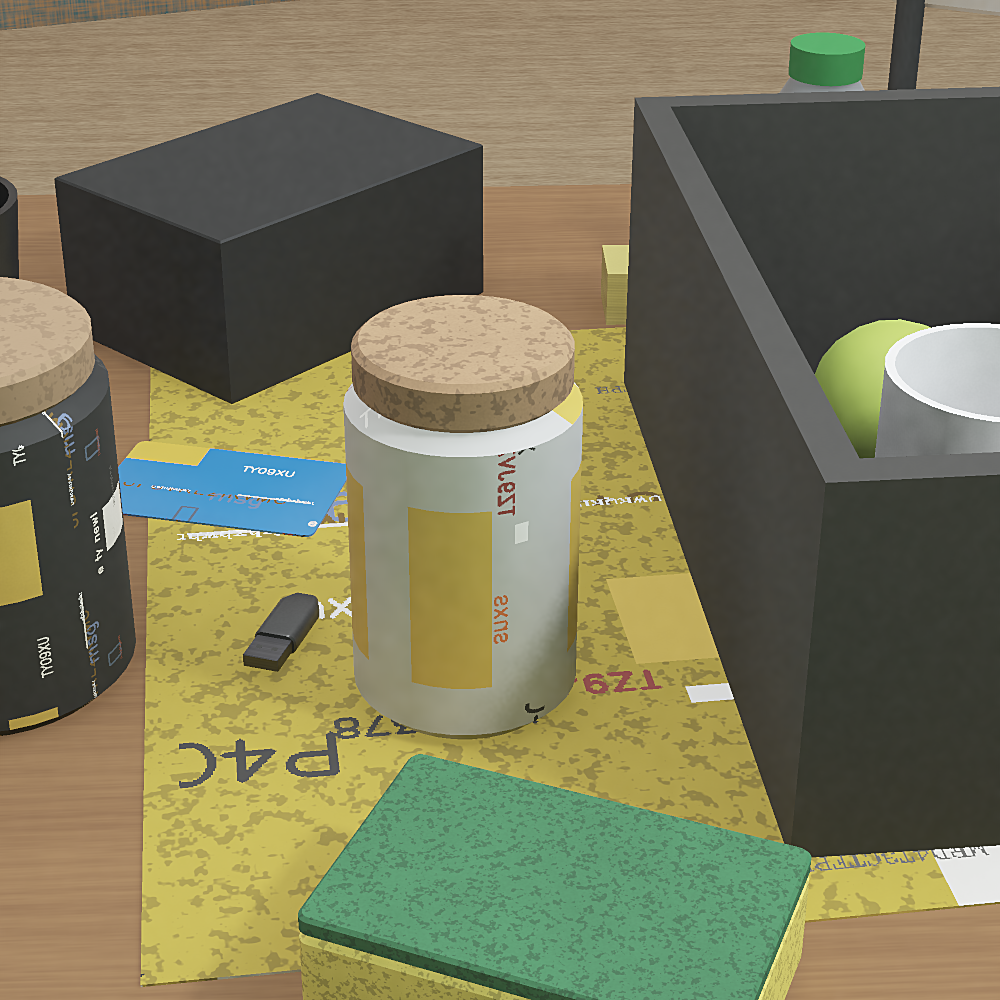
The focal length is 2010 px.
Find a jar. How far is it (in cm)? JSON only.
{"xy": [463, 513], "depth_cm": 56.1}
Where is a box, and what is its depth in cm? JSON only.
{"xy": [269, 239], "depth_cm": 78.4}
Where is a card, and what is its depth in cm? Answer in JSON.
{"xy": [228, 488], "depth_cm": 73.9}
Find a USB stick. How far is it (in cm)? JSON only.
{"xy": [282, 632], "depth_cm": 64.4}
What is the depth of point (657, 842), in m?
0.51
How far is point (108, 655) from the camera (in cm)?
61.7
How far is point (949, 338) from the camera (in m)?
0.64
